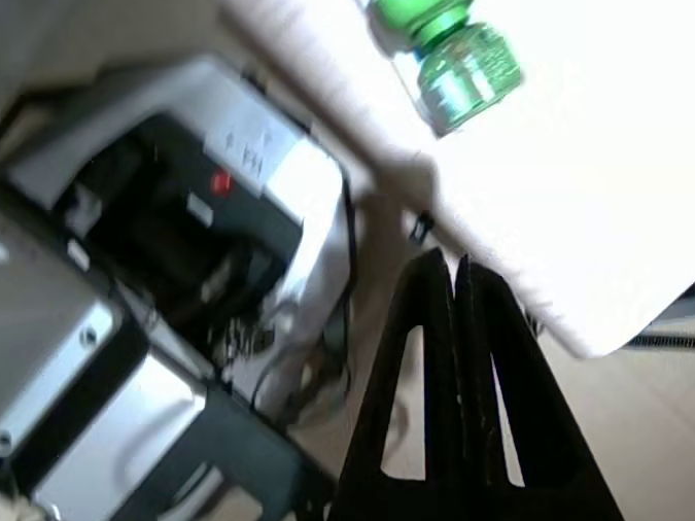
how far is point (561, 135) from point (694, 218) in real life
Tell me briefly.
The direct distance between point (694, 218) and point (561, 135) works out to 3.8 inches.
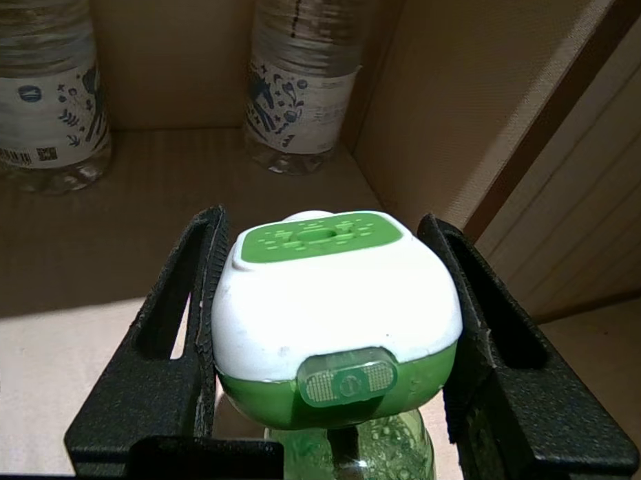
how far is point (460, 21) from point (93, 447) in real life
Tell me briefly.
The direct distance between point (93, 447) and point (460, 21) works out to 9.2 inches.
